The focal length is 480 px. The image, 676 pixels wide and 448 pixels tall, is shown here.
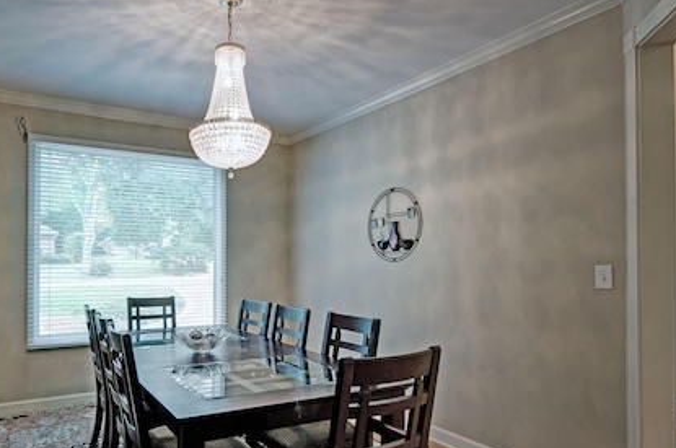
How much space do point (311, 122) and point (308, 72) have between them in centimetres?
128

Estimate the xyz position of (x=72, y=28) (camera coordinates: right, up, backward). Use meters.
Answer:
(-1.54, 1.13, -2.64)

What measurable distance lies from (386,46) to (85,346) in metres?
3.33

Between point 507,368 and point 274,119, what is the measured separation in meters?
2.94

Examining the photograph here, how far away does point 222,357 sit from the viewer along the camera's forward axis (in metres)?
2.52

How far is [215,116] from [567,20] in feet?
6.57

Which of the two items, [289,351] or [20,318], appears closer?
[289,351]

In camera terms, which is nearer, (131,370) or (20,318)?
(131,370)

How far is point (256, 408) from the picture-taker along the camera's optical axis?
1732 mm

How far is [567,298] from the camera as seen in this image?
285 cm

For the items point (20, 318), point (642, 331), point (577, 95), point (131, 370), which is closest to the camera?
point (131, 370)

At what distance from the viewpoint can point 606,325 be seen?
2668mm

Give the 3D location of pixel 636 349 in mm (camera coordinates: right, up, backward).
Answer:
(1375, -599, -2453)

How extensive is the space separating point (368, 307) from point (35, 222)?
2.90m

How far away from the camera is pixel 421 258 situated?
147 inches

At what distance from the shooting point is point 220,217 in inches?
185

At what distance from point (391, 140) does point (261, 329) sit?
1.86 m

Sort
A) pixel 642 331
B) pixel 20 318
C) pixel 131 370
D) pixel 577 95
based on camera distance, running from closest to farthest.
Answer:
pixel 131 370 < pixel 642 331 < pixel 577 95 < pixel 20 318

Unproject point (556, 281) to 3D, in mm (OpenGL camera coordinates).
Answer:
(1210, -333, -2916)

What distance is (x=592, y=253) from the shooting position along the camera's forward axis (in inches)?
109

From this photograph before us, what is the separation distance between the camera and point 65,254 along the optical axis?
3785mm

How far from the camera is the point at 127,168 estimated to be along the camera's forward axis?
4154 millimetres
